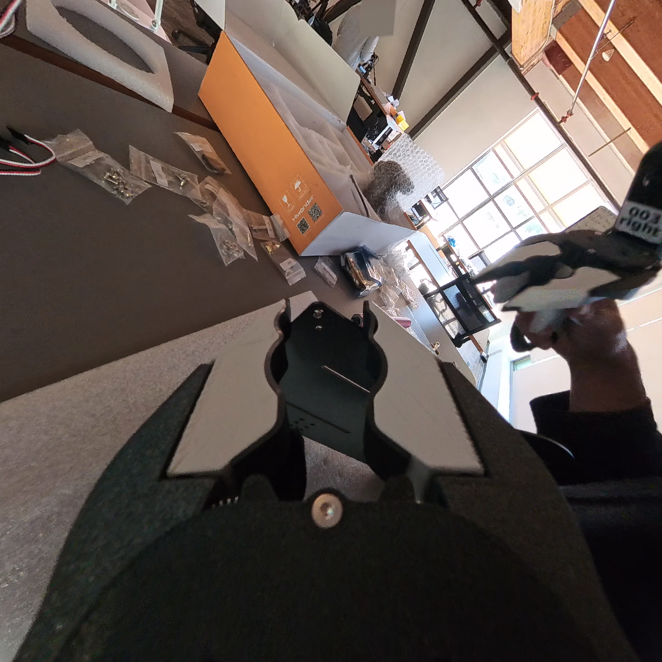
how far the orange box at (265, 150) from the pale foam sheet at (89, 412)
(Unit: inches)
13.8
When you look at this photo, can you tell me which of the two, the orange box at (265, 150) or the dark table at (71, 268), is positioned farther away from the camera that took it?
orange box
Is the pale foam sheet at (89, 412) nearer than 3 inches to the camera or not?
No.
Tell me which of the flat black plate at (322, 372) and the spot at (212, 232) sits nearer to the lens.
flat black plate at (322, 372)
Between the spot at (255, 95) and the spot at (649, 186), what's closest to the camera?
spot at (649, 186)
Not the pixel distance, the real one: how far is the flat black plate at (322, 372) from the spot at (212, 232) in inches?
7.9
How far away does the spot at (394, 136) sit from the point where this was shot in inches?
195.4
